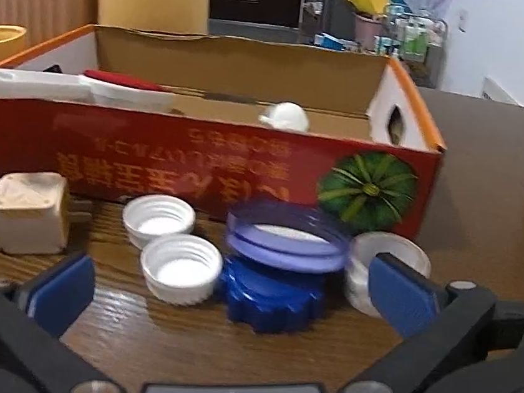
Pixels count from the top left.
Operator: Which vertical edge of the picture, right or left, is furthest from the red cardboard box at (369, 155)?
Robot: left
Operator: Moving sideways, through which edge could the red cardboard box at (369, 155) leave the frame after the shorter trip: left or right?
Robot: right
